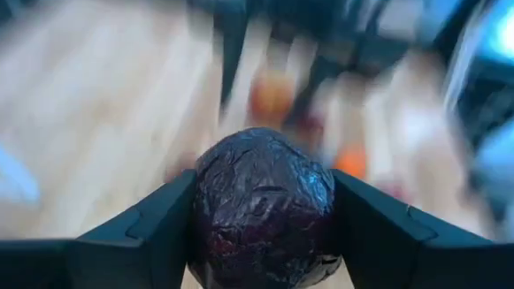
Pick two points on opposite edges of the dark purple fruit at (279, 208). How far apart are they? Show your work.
Real size ≈ 4.2 cm
Opposite edges: (193, 208), (332, 208)
Apparent size = 332 - 193 = 139 px
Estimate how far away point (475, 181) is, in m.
0.396
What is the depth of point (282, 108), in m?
0.381
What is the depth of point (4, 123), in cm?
37.1
